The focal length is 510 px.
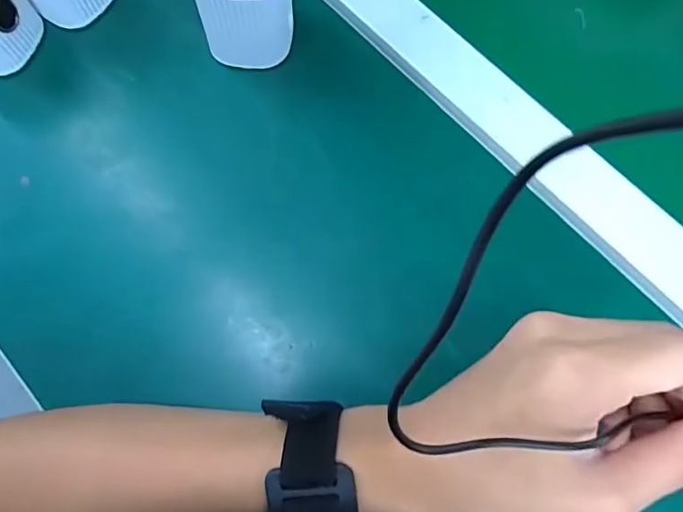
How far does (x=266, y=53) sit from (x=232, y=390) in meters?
0.266

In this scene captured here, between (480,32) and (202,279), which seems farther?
(480,32)

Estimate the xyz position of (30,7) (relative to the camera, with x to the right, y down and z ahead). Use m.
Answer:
(-0.203, -0.161, 0.317)

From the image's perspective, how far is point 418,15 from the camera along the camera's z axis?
0.345 metres

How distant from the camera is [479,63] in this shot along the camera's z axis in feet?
1.101

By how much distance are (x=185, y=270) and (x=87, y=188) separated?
102 millimetres

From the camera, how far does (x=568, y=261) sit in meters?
0.305

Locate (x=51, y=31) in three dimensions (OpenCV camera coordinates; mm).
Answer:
(-201, -155, 338)

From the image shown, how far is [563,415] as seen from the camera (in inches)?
6.80

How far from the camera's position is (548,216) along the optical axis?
12.13 inches

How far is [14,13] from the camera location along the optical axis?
304mm

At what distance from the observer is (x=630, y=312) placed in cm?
29.8

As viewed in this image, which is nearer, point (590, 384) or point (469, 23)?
point (590, 384)

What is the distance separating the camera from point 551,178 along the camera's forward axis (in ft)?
1.033

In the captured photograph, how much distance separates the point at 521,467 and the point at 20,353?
28.7 centimetres

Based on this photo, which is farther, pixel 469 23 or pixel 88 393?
pixel 469 23

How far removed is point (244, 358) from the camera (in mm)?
436

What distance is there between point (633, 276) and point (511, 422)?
0.169m

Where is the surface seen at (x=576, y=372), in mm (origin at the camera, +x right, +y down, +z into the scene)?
(74, 37, 170)

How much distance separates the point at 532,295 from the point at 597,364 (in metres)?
0.135

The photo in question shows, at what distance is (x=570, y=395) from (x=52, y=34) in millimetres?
377

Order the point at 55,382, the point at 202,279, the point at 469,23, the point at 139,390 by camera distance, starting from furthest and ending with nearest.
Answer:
1. the point at 469,23
2. the point at 202,279
3. the point at 139,390
4. the point at 55,382

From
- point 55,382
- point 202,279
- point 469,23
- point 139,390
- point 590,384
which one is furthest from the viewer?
point 469,23
